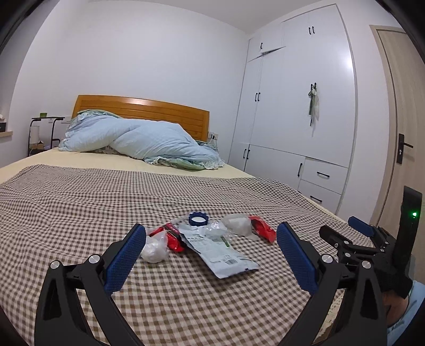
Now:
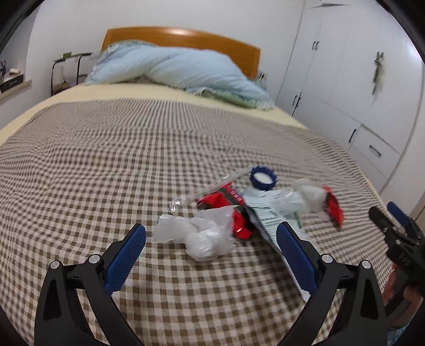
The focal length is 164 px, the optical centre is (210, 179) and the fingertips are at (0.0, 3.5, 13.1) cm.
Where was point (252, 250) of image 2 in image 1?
[187, 259]
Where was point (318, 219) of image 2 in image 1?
[247, 240]
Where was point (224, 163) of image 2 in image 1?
[170, 213]
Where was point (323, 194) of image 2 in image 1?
[247, 222]
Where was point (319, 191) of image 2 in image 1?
[243, 220]
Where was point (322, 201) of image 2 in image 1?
[250, 227]
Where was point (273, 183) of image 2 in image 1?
[205, 221]
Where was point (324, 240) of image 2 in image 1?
[253, 252]
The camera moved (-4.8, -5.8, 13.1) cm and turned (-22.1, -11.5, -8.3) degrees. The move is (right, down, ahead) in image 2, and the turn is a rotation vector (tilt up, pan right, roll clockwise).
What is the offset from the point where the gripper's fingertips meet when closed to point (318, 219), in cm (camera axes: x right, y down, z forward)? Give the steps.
Match in image 1: (247, 240)
Lens distortion: too large to triangulate
Depth: about 25.9 cm
Right of the camera: about 20.9 cm
Down from the camera: about 7.8 cm
From the fingertips = (right, down, depth) - fingertips = (20.9, 7.8, 25.9) - (0.0, 3.5, 13.1) = (20.9, 4.3, 12.8) cm
Is that point where the fingertips would close? no
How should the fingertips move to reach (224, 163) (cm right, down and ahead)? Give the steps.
Match in image 1: (170, 213)
Lens distortion: too large to triangulate
Depth: about 32.6 cm
Right of the camera = (x - centre x) * depth / focal length = (224 - 210) * 32.6 / 164 = 2.8 cm
Down from the camera = (y - centre y) * depth / focal length = (163 - 179) * 32.6 / 164 = -3.2 cm
From the fingertips = (right, down, depth) - fingertips = (2.8, -3.2, 32.6) - (0.0, 3.5, 13.1) = (2.8, -6.7, 19.5) cm
Is that point where the fingertips would close? no
